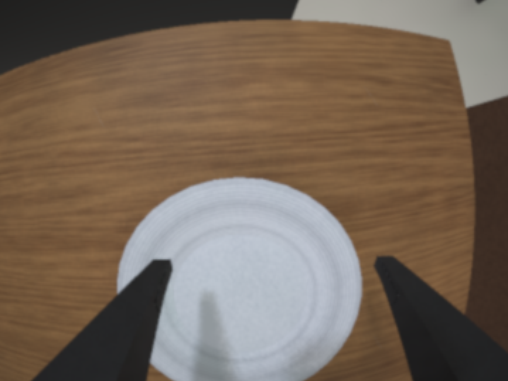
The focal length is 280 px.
How far is the spot at <338, 109> from the fingertips, broken down into sideways, up-down and forward-back in centimeters?
Answer:
right 4.4 centimeters, up 4.7 centimeters, forward 8.3 centimeters
right shift needed to reach the plate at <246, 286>? True or false?
Answer:
false
how far left right up down to get on the spot at <31, 97>
(Unit: centimeters)
Answer:
left 16.8 centimeters, up 6.7 centimeters
How far forward, along the gripper's axis, is the plate from the tips of the jaws in centimeters?
Answer:
around 3.0 centimeters
